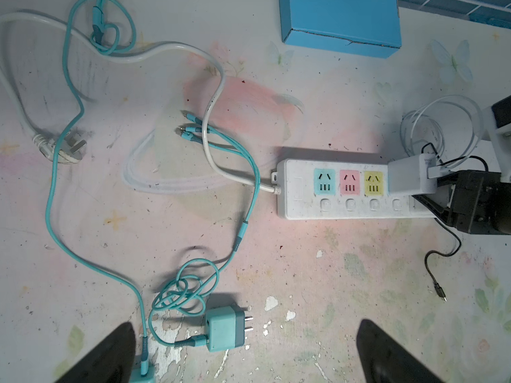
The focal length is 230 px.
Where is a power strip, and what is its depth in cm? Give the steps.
Pixel: (327, 190)
Edge pixels: (352, 163), (352, 218)
Size in pixels = 218 - 163 = 55 px
Physical size ≈ 7.4 cm
Distance = focal length × physical size / size in pixels = 230 × 7.4 / 55 = 30.9 cm
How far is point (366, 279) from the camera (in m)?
0.358
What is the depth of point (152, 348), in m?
0.274
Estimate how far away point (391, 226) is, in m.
0.376
